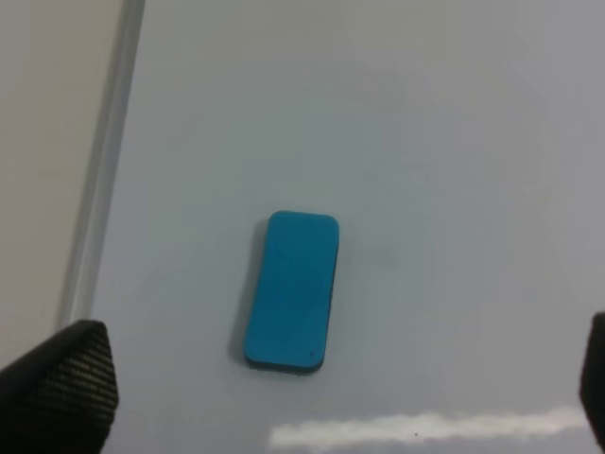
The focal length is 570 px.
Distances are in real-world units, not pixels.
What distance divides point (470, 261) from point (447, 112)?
0.12 meters

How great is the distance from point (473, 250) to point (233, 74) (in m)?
0.24

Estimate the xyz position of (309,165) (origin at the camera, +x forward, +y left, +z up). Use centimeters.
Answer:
(43.3, -0.6, 4.4)

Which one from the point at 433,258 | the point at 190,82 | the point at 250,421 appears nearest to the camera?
the point at 250,421

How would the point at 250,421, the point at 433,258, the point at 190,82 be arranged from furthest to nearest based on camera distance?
the point at 190,82
the point at 433,258
the point at 250,421

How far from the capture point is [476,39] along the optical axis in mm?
479

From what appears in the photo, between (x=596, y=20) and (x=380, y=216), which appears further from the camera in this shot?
(x=596, y=20)

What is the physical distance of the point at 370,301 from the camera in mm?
377

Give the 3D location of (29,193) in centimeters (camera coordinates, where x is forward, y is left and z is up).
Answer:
(43.4, 20.3, 2.3)

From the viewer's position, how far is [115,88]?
1.631 ft

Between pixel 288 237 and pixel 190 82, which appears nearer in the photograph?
pixel 288 237

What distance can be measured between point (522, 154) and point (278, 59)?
0.690 feet

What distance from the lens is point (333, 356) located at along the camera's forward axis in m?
0.36

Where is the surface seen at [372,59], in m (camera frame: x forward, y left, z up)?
(0.476, -0.059, 0.136)

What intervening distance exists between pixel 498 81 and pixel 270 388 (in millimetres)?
294

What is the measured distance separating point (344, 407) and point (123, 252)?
18.6 centimetres

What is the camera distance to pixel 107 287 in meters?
0.39

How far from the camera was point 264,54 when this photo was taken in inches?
19.24

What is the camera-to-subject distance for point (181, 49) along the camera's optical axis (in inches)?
19.66

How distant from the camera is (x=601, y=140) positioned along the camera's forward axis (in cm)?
42.7

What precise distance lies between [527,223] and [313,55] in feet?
0.72

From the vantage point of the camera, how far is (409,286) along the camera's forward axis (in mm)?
381
